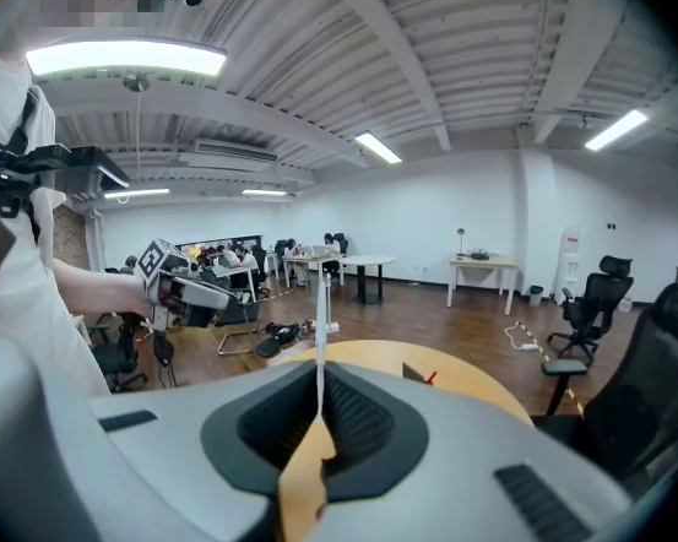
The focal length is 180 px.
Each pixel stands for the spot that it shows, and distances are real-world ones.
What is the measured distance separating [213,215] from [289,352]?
15.206 ft

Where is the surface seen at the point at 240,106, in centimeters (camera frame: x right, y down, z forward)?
(-108.8, -191.1, 150.4)

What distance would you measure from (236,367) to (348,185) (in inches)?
170.60

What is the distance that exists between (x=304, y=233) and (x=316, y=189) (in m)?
1.404

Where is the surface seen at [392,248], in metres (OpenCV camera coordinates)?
(1.217, -0.504, 4.094)

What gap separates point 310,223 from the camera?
5334mm

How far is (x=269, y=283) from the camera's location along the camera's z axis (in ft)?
16.223

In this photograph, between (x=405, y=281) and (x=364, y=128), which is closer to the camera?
(x=364, y=128)

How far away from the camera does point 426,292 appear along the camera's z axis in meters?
3.489

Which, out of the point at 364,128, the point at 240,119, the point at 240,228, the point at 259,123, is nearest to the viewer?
the point at 240,119

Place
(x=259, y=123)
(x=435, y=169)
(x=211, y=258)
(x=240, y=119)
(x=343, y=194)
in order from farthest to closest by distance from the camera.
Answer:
(x=343, y=194)
(x=211, y=258)
(x=435, y=169)
(x=259, y=123)
(x=240, y=119)

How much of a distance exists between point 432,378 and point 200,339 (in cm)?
297.6

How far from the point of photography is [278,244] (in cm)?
482.1

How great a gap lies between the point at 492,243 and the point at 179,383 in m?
4.991

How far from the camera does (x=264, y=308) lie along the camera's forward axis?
335.5 cm

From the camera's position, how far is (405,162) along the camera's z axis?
3.424m

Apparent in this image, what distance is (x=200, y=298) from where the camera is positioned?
244 mm

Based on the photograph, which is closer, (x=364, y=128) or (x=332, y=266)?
(x=364, y=128)

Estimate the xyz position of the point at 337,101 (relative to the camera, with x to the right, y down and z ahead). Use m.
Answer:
(0.034, -2.202, 1.884)

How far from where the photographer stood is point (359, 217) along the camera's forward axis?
4.378m

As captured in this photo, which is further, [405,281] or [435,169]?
[405,281]

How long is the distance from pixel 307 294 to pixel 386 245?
6.901 feet

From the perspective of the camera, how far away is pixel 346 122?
2431 millimetres
